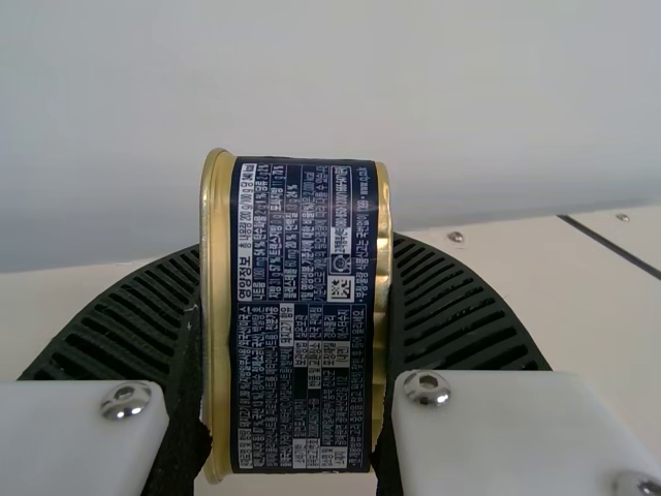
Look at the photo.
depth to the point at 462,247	35.0 cm
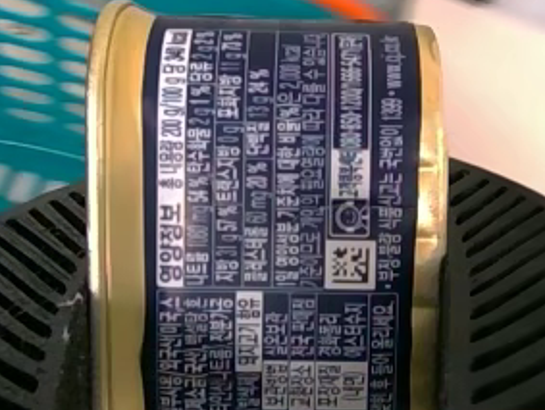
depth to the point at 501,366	8.4 cm
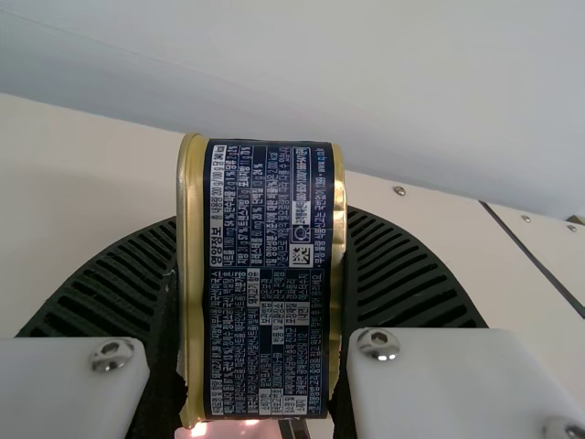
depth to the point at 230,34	28.3 cm
